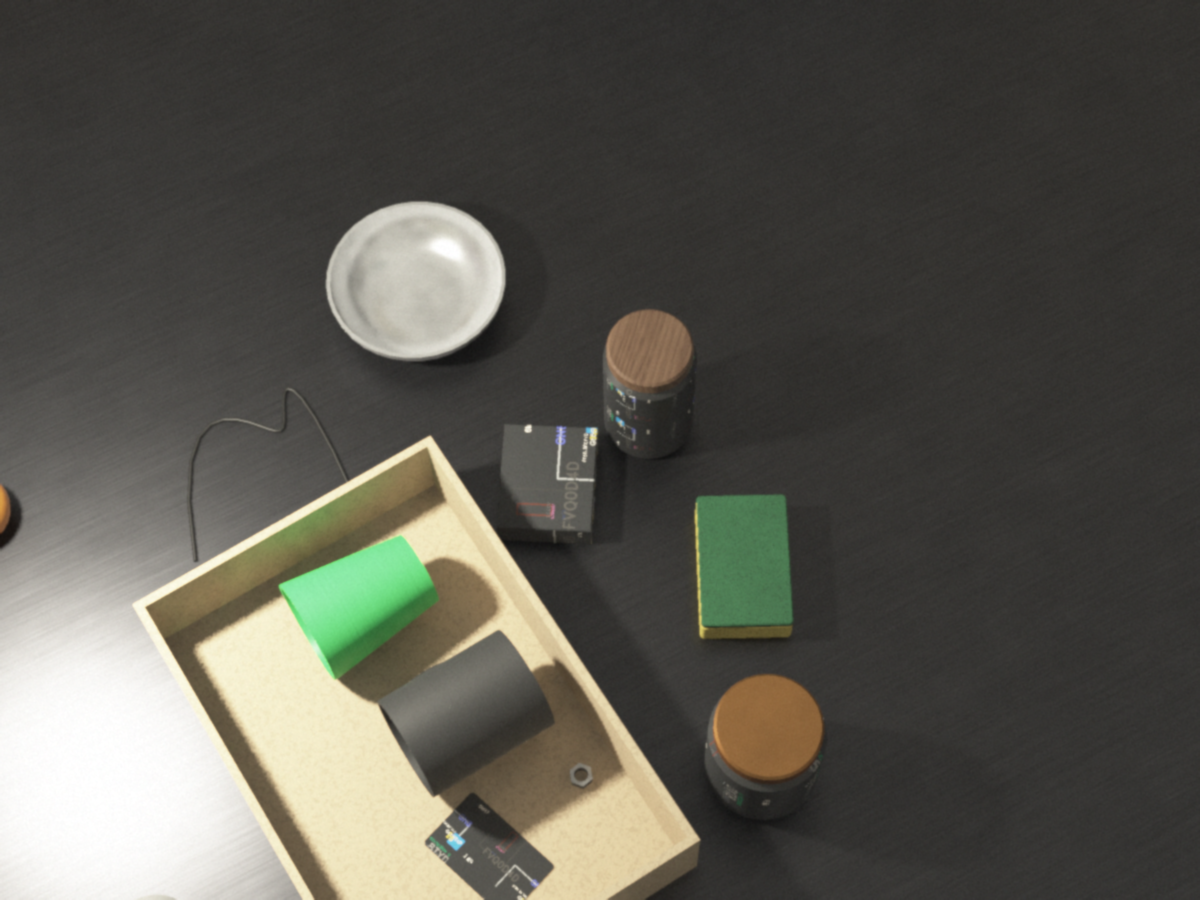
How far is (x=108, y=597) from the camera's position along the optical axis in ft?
5.51

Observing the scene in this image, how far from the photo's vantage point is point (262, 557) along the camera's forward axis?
1644 mm

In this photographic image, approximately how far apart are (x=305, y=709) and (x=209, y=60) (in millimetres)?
620

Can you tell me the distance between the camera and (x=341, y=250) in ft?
5.81

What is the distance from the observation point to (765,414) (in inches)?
68.59

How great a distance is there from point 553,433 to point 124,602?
1.199 feet

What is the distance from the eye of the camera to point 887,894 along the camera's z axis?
1.57 metres

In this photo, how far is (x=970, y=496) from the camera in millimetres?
1709

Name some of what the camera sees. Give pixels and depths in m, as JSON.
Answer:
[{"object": "nut", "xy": [576, 770], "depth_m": 1.608}, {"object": "sponge", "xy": [743, 566], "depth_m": 1.653}]

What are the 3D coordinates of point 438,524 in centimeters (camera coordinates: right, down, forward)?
(-12.9, 6.0, 170.1)

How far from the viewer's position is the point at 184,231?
5.980ft

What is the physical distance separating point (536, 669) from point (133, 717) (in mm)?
313

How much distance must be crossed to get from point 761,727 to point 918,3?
2.424 feet

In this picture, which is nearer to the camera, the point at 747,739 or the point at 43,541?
the point at 747,739

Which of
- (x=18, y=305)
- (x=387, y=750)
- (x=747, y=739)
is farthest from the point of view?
(x=18, y=305)

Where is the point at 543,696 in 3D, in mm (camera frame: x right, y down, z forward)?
(-41, 180, 1554)

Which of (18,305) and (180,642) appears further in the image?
(18,305)

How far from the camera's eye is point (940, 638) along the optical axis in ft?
5.44
